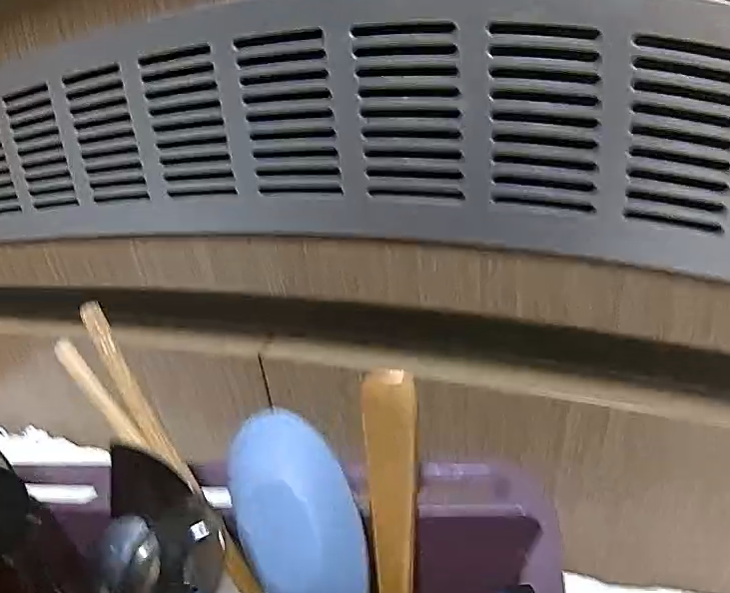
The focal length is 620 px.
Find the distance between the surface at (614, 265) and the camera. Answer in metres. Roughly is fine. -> About 0.17 metres.
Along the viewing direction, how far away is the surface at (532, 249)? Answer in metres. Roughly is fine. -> About 0.18 metres.
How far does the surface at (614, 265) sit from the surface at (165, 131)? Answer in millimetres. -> About 148 millimetres.
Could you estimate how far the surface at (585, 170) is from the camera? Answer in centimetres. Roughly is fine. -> About 16 centimetres.
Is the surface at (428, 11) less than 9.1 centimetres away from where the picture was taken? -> Nope.
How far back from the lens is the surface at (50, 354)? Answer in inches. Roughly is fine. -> About 11 inches.
